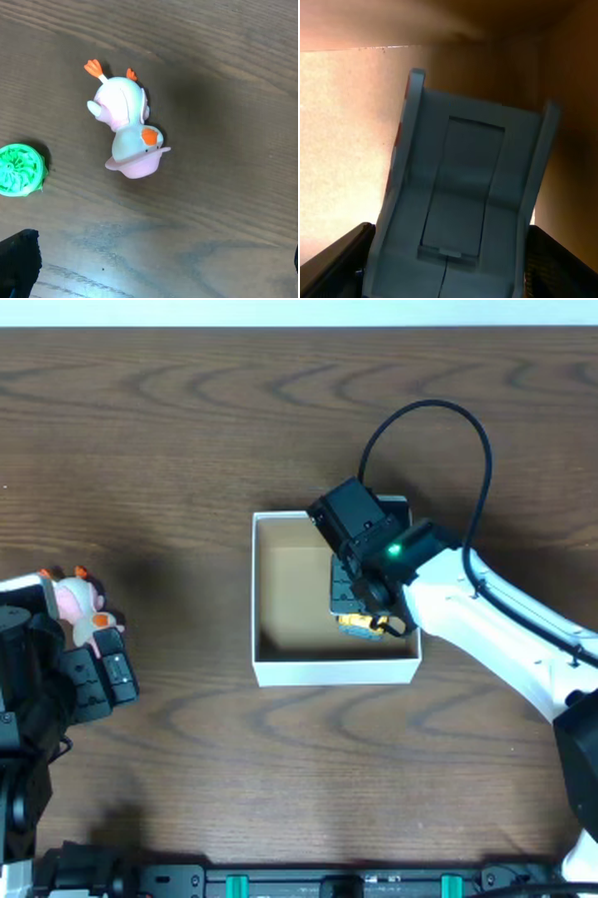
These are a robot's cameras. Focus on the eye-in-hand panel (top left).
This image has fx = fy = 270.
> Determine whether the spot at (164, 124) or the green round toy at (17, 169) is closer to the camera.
green round toy at (17, 169)
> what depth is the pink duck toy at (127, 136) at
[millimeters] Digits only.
255
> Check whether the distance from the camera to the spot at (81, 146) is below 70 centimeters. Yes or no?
Yes.
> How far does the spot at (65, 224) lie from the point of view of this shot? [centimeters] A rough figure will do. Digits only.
28
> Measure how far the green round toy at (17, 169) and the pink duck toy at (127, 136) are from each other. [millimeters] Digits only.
112
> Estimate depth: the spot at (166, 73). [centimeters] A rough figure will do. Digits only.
33
